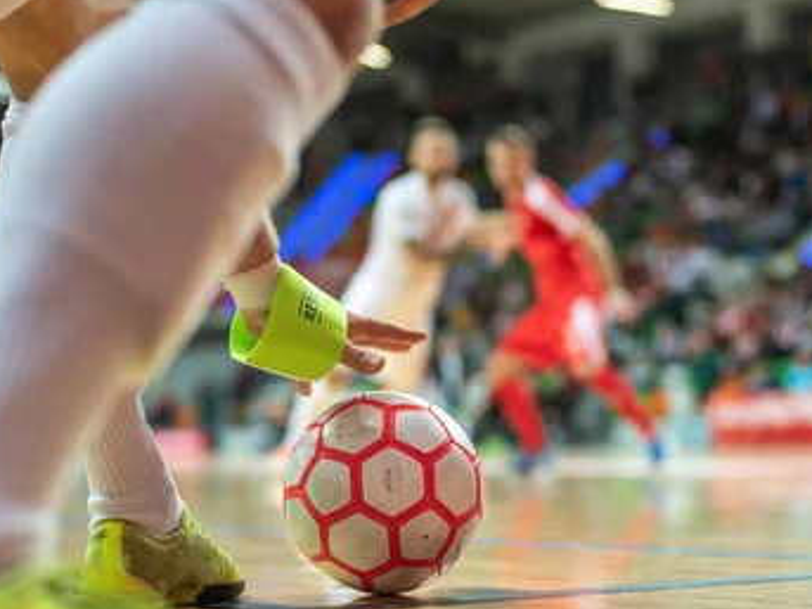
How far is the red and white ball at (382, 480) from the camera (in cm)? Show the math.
Opposite edges: (382, 391), (382, 594)
Physical size ≈ 24.5 cm
Size in pixels = 594 - 391 = 203 px
Focal length ≈ 1680 px
Distance from the camera = focal length × physical size / size in pixels = 1680 × 24.5 / 203 = 202.8 cm
